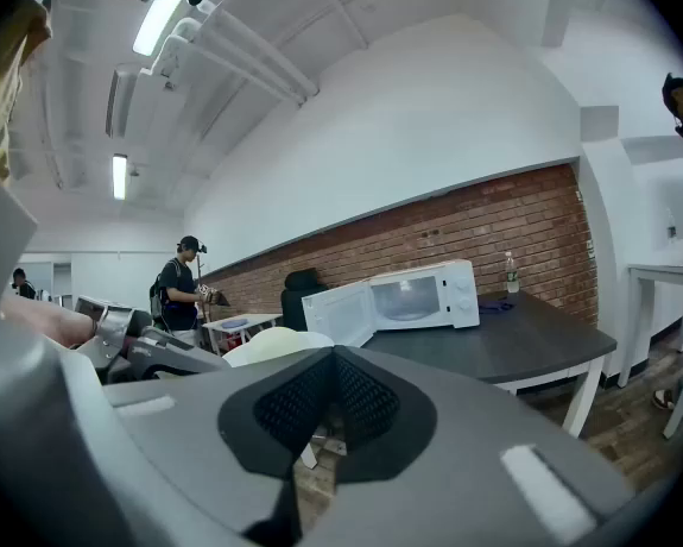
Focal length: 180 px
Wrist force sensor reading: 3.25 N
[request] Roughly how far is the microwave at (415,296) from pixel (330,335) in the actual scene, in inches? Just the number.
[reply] 18.1
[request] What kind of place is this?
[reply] An indoor room with tables
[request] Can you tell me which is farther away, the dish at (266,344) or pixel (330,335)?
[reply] pixel (330,335)
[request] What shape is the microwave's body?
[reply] Rectangular box
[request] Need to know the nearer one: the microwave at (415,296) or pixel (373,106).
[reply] microwave at (415,296)
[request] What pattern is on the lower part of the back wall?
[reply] Reddish-brown brick pattern
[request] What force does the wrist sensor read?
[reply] The wrist force sensor reads 3.25 N.
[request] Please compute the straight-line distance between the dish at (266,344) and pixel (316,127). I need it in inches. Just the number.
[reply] 68.8
